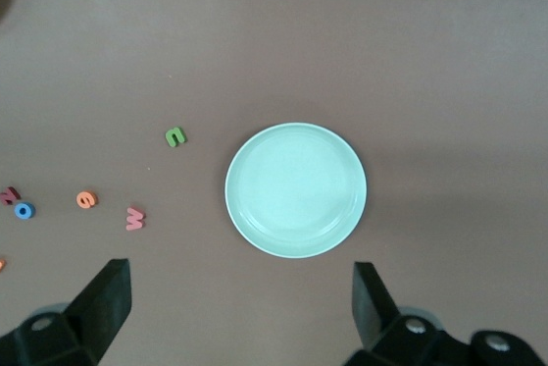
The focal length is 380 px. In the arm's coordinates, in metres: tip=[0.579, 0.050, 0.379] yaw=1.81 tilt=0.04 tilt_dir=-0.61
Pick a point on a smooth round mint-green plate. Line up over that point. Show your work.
Smooth round mint-green plate: at (294, 191)
Going straight down, the gripper lands at: (268, 136)
Offset right in the image ≈ 0.036 m
Offset up in the image ≈ -0.084 m
Image right, in the arm's axes = (cos(yaw), sin(yaw)) = (cos(1.81), sin(1.81)) = (-0.237, 0.972)
Image up, in the arm's axes = (-sin(yaw), cos(yaw)) = (-0.972, -0.237)
Move = offset right * image right + offset up * image up = 0.036 * (-0.237, 0.972) + (-0.084) * (-0.972, -0.237) = (0.073, 0.055) m
Target = tip + move = (0.579, 0.050) + (0.073, 0.055) = (0.652, 0.105) m
Distance to move = sqrt(0.073^2 + 0.055^2) = 0.091 m
Lined up before moving (within 0.02 m)? 0.091 >= 0.02, so no
